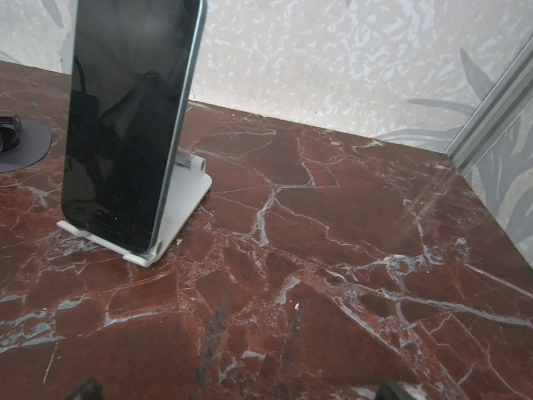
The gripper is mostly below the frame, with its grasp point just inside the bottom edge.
* **the white stand at 190,193 relative to gripper (cm; positive means right and down and forward):** [-3.8, -0.8, +17.6]
* **the phone at 126,116 relative to gripper (cm; positive means right and down and forward):** [-6.2, -7.4, +11.2]
